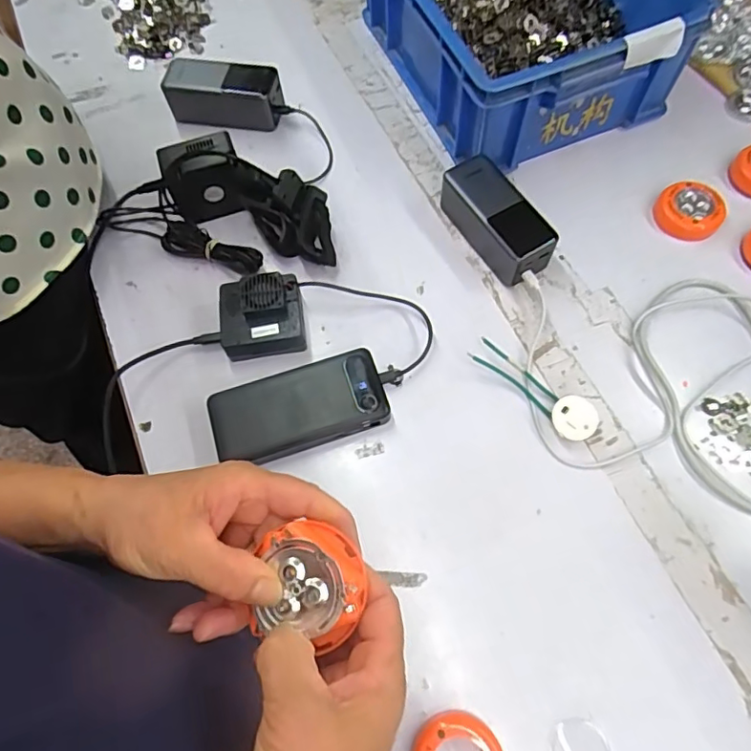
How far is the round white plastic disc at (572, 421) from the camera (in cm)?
48.2
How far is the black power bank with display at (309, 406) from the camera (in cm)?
49.1
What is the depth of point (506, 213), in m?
0.527
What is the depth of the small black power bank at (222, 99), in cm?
63.7
